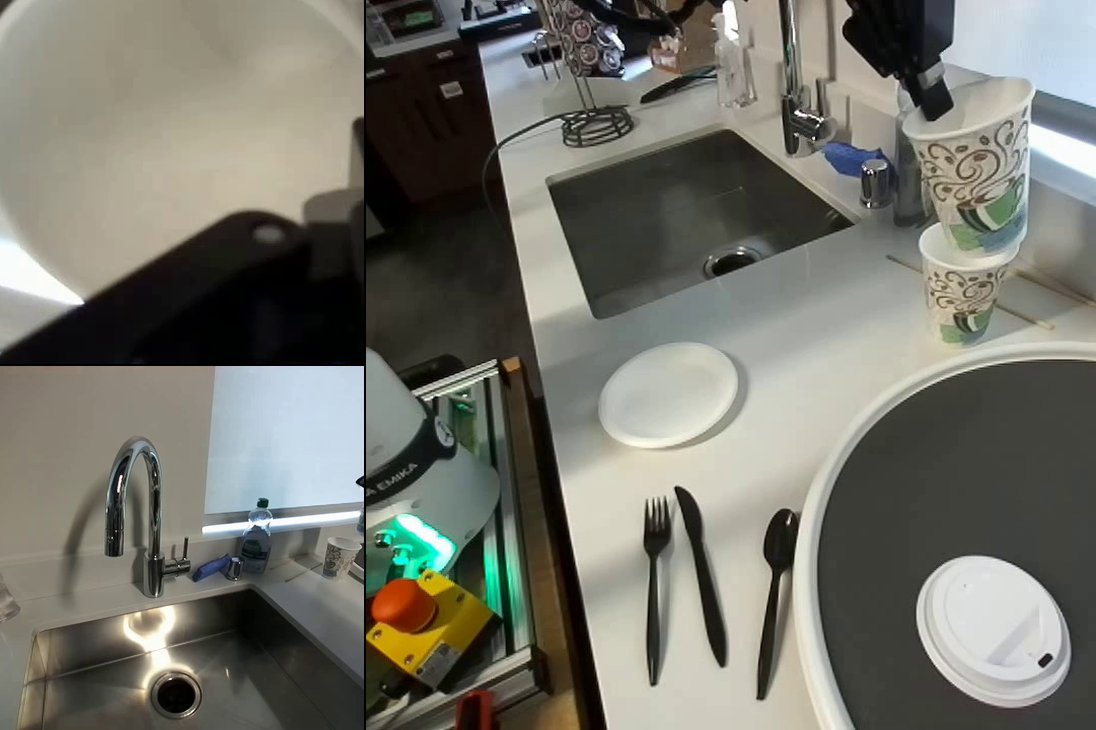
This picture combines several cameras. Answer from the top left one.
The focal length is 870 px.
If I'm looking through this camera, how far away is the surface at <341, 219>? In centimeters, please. About 13.6 centimeters from the camera.
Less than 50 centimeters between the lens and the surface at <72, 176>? Yep
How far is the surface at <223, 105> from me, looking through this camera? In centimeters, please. 22.4 centimeters, roughly.
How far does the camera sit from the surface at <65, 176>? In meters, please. It's roughly 0.187 meters from the lens.
